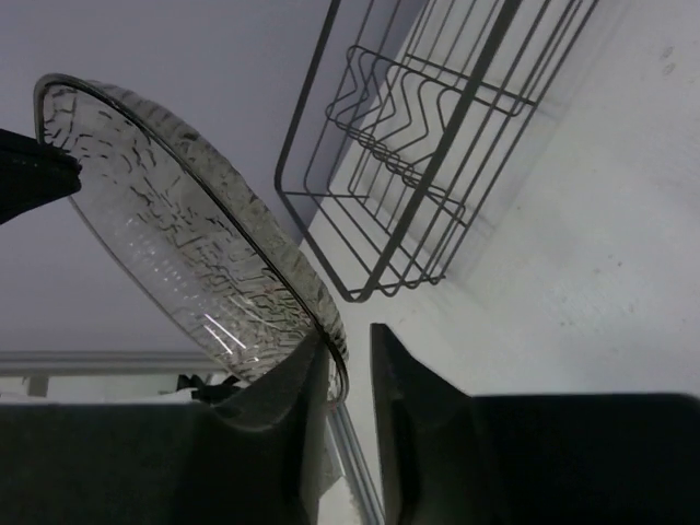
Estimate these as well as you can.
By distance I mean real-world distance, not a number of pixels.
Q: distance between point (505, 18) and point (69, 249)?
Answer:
~591 millimeters.
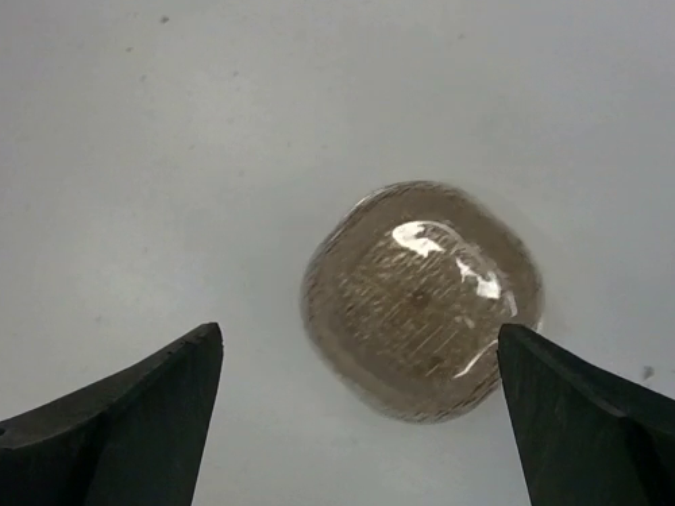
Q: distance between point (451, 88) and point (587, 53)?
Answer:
~92 millimeters.
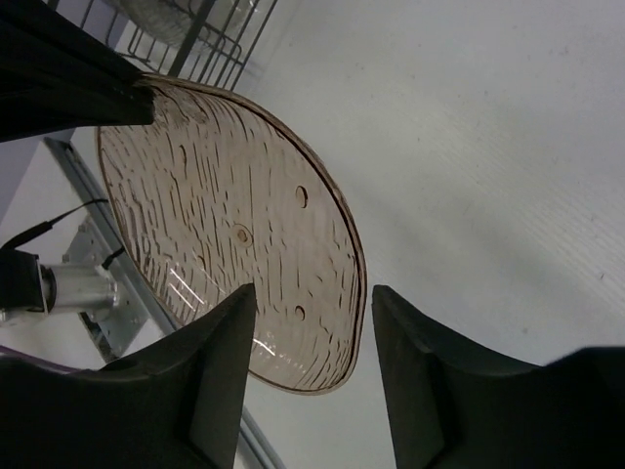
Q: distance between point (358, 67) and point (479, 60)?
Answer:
~109 millimeters.
